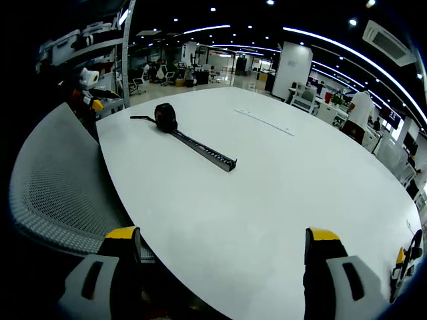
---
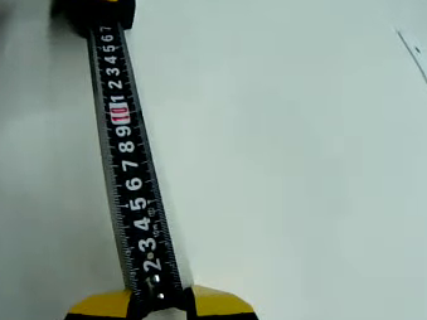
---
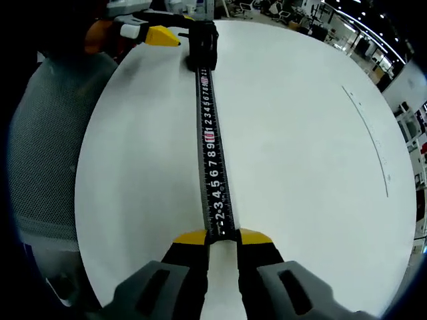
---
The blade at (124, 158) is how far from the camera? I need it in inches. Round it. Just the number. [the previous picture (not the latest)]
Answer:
5
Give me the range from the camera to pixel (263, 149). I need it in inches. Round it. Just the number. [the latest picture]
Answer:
6
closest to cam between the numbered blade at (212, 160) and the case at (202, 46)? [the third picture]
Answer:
numbered blade
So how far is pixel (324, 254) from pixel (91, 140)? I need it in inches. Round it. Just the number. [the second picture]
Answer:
6
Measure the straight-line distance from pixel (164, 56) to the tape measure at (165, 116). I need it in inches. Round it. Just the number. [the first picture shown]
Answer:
272
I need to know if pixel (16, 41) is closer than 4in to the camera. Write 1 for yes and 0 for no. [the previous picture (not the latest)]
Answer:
0
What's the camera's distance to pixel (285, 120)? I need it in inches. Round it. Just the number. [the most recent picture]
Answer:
7
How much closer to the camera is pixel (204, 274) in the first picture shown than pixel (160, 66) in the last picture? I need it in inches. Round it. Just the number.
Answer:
2
